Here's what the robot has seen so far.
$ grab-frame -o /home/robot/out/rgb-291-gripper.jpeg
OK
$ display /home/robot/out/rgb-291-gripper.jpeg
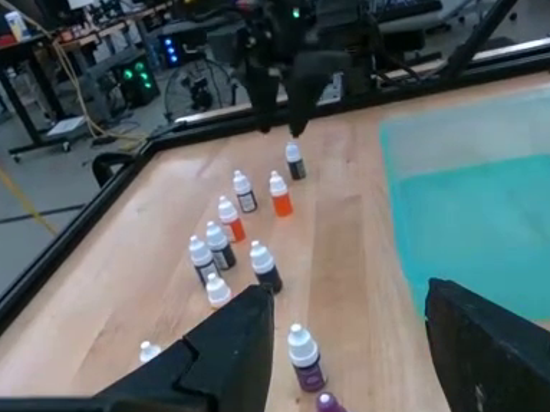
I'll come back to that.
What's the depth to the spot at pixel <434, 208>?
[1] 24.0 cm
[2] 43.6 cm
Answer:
[2] 43.6 cm
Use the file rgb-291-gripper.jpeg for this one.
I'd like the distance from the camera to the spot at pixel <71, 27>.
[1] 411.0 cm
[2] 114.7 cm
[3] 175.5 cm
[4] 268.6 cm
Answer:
[1] 411.0 cm
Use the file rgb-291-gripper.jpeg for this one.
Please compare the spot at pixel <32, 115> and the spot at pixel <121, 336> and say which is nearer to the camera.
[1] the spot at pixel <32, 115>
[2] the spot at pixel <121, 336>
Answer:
[2] the spot at pixel <121, 336>
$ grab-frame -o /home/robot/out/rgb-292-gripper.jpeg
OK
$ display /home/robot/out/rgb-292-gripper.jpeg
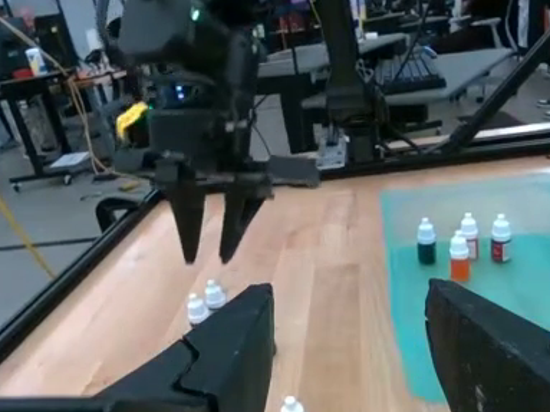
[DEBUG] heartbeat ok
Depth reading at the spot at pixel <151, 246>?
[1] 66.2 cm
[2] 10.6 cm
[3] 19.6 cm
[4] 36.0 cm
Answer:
[1] 66.2 cm
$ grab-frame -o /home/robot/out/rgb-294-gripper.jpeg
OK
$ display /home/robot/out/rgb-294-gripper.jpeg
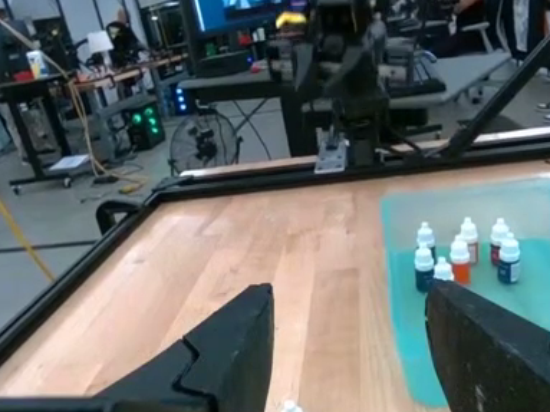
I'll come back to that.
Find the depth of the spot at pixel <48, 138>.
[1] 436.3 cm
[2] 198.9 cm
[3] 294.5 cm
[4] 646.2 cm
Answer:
[1] 436.3 cm
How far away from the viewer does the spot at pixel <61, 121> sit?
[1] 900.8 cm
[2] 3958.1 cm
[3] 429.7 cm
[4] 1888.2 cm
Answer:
[3] 429.7 cm
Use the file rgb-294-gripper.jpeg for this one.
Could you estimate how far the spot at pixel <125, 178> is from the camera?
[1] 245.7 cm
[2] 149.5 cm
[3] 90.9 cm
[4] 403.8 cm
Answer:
[4] 403.8 cm
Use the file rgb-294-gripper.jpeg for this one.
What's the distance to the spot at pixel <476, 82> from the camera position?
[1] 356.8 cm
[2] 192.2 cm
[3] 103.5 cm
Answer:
[3] 103.5 cm
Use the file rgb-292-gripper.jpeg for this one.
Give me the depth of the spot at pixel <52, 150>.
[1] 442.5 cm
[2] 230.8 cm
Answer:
[1] 442.5 cm
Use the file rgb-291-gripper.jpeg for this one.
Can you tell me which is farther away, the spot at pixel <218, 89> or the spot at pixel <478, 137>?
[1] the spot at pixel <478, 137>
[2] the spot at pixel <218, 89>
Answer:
[2] the spot at pixel <218, 89>
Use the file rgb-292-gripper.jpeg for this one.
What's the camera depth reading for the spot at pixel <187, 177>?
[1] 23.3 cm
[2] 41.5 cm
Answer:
[2] 41.5 cm
